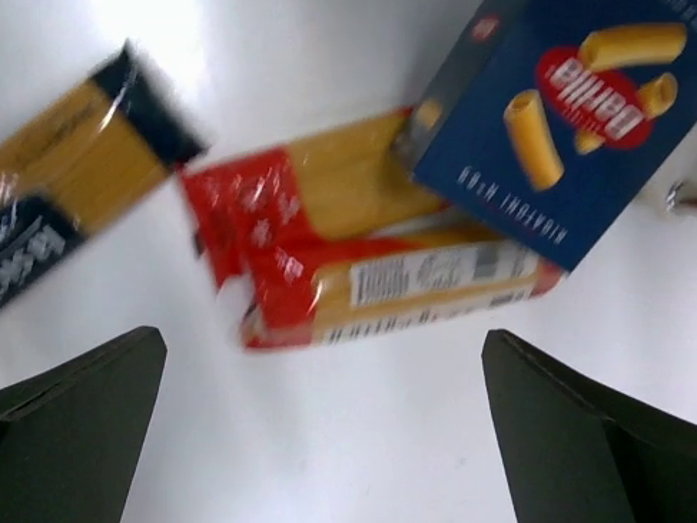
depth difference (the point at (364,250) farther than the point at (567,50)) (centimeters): 8.9
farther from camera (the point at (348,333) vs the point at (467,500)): point at (467,500)
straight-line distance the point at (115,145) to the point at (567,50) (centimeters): 27.3
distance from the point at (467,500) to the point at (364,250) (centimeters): 30.7
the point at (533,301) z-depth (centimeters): 51.9
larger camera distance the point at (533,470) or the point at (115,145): point at (115,145)
